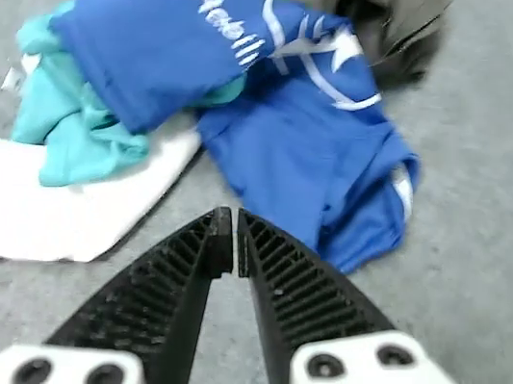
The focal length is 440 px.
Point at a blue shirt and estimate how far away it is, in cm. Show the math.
Location: (287, 134)
Opposite edges: (210, 154), (308, 8)
Size in the image = √((308 − 210)² + (154 − 8)²) = 176 px
True size ≈ 12.3 cm
Distance = focal length × true size / size in the image = 440 × 12.3 / 176 = 30.8 cm
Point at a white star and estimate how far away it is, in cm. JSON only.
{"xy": [346, 47], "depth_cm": 32.5}
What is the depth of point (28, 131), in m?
0.31
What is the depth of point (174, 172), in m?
0.31
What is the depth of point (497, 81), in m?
0.35
